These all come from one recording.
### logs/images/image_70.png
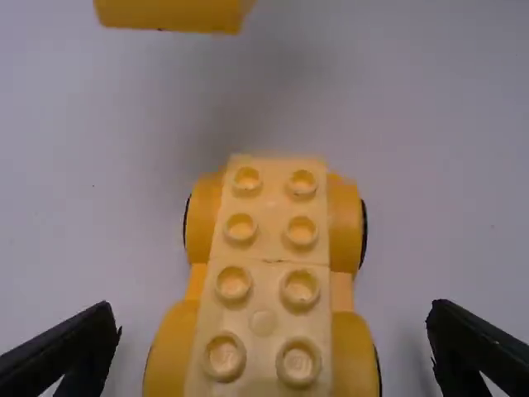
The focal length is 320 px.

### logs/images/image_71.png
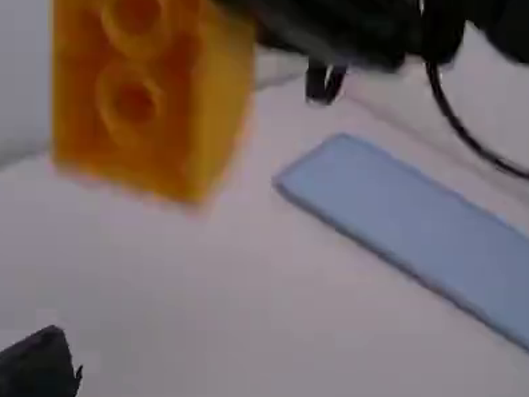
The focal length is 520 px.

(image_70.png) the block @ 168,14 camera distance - 7.2 centimetres
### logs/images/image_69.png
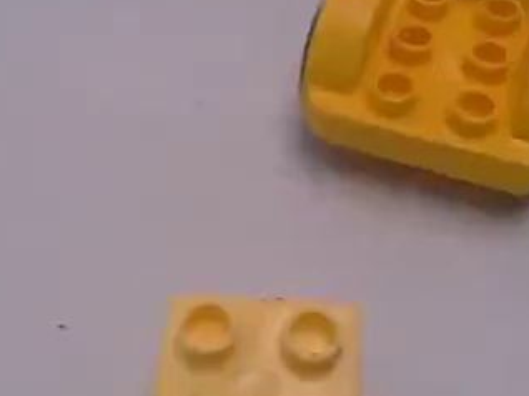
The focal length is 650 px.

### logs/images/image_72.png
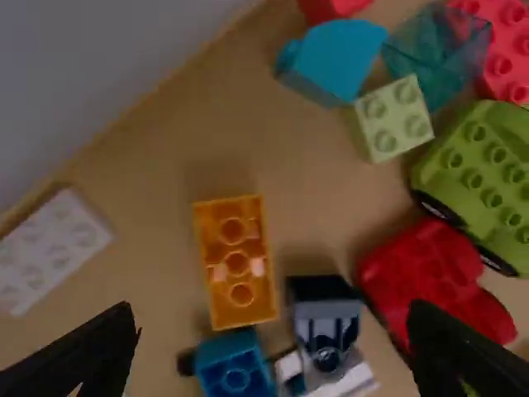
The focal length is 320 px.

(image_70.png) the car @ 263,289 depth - 8.0 centimetres
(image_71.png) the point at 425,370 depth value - 46.5 centimetres
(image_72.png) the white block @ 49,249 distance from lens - 15.5 centimetres
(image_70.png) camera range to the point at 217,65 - 20.2 centimetres
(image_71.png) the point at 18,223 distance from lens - 44.0 centimetres
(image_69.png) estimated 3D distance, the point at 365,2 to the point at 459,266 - 5.9 centimetres
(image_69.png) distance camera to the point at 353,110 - 13.4 centimetres
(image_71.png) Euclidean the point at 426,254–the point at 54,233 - 40.6 centimetres
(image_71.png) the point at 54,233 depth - 44.5 centimetres
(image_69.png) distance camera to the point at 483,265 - 13.4 centimetres
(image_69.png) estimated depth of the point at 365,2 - 13.7 centimetres
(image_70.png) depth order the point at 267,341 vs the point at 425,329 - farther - The point at 425,329
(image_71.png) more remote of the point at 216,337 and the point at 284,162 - The point at 284,162
